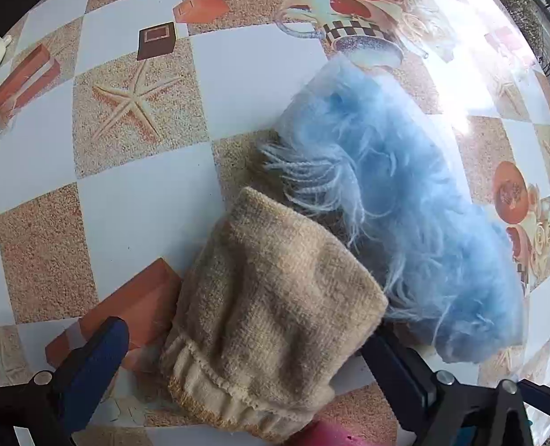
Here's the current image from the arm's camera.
Q1. What's the camera's distance to point column 159, row 239?
A1. Around 4.2 inches

Q2. Point column 238, row 7 — depth?
A2. Around 4.6 inches

Q3. What's the length of the vector from point column 238, row 7 to point column 95, row 252?
A3. Around 5.9 inches

Q4. What is the depth value of point column 95, row 252?
A4. Around 4.0 inches

